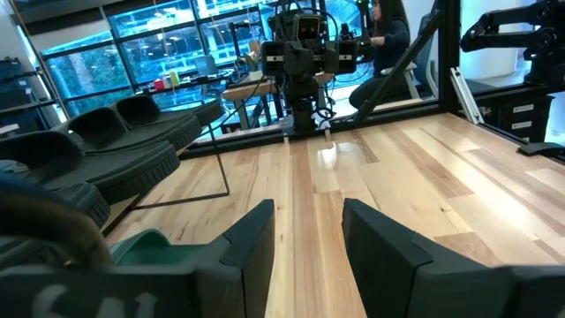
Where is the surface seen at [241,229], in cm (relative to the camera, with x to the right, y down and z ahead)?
(-1.2, 1.8, 7.8)

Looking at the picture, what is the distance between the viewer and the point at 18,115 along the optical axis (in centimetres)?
359.4

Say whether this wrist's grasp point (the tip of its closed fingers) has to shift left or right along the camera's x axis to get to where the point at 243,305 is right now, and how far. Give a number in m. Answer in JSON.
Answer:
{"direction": "left", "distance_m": 0.018}

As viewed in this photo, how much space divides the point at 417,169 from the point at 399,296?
0.47 meters

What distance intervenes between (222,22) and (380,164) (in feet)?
12.99

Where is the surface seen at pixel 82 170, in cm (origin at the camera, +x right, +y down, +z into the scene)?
(-17.3, 0.8, 24.3)

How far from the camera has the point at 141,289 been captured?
35 millimetres

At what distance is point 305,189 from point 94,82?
473.4 cm

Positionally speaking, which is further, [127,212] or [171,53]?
[171,53]

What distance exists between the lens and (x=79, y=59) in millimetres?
4030

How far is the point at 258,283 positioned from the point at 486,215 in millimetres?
379

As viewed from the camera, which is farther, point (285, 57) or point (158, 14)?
point (158, 14)

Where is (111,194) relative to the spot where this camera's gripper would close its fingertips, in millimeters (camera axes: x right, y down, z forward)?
(-139, 5, 102)

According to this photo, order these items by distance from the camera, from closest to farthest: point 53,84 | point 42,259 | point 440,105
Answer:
1. point 42,259
2. point 440,105
3. point 53,84

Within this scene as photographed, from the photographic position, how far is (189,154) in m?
0.80

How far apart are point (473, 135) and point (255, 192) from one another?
1.461ft

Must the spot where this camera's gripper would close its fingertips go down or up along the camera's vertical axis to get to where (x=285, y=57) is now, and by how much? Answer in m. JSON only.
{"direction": "up", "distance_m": 0.215}

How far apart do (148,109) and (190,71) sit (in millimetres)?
3965

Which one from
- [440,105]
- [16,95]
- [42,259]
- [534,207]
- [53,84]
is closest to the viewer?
[42,259]

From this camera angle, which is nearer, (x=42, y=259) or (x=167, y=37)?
(x=42, y=259)

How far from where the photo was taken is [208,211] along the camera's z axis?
500mm

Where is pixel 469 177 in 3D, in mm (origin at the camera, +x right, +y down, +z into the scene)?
(284, 23, 436)

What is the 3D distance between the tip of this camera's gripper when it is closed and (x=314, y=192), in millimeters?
383

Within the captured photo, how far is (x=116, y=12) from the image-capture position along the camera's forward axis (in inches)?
151.60

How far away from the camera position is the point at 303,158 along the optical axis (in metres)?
0.64

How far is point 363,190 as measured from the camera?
463 millimetres

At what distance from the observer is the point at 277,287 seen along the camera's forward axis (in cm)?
31.2
